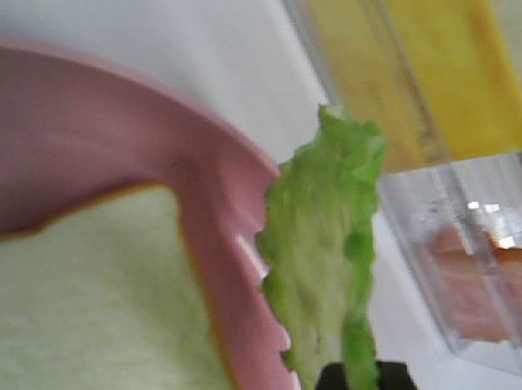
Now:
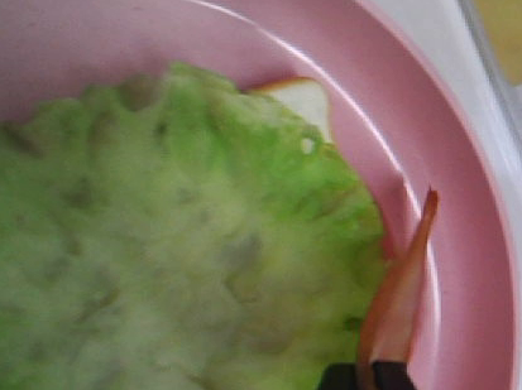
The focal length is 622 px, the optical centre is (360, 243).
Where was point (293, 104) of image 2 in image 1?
[140, 212]
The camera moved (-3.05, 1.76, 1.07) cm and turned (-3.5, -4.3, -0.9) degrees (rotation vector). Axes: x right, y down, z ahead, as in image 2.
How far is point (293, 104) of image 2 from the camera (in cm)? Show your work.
Match in image 1: (140, 212)
Lens distortion: small
Without the rotation = (140, 212) rotated by (3.5, 4.3, 0.9) degrees = (191, 172)
Disparity in x = 191 - 293 = -102 px
Pixels from centre = 191 - 360 = -169 px
Depth = (focal length × move right - pixels from centre × move ahead) / disparity = (622 × (-3.05) - (-169) × 1.07) / (-102) = (-1897.1 - (-180.83)) / (-102) = -1716.27 / (-102) = 16.8 cm
